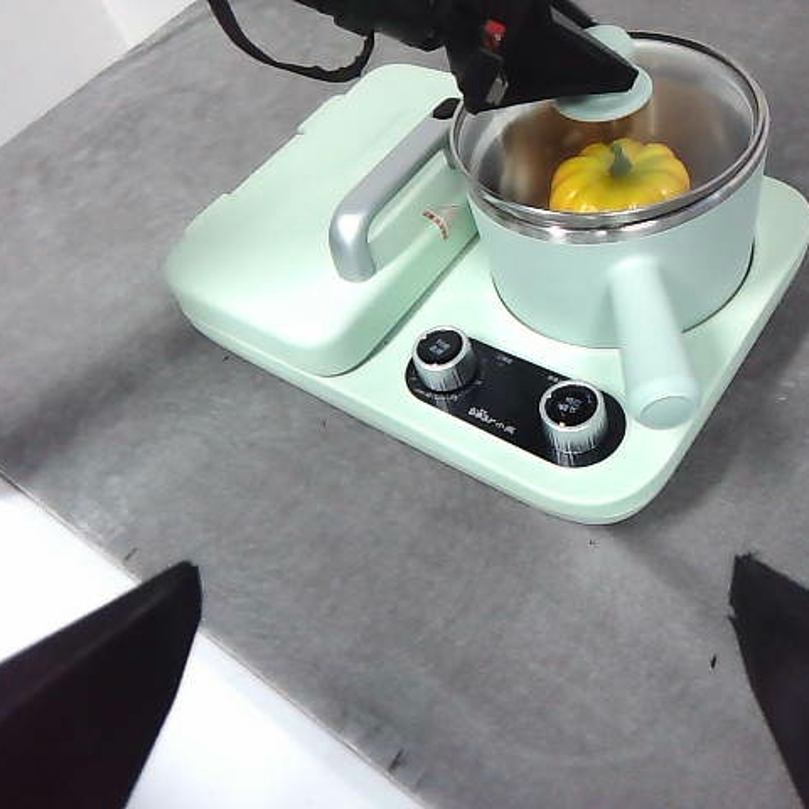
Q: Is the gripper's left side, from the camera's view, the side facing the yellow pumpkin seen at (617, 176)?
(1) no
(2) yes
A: (1)
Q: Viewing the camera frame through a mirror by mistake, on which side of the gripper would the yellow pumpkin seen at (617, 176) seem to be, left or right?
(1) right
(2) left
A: (2)
